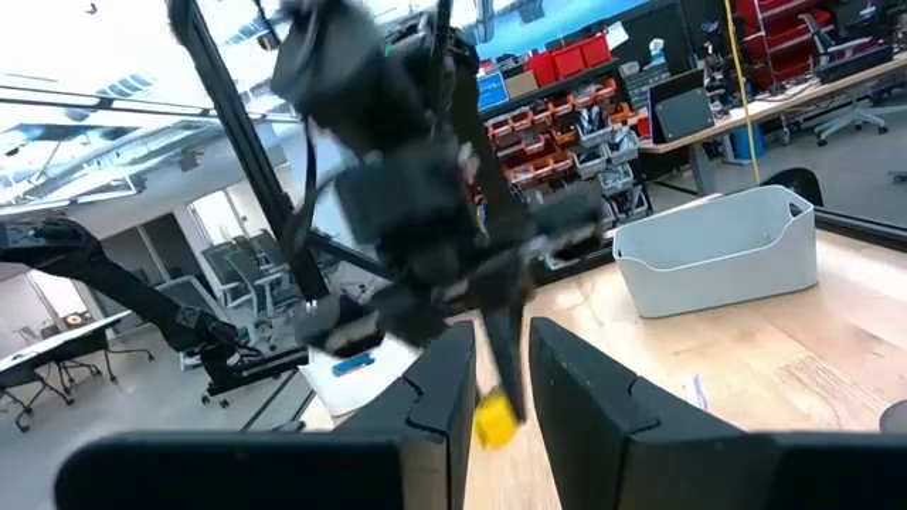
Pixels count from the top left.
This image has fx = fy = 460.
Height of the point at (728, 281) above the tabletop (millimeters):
27
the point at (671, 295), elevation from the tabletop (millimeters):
23
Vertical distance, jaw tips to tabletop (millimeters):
215
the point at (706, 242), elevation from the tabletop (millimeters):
28
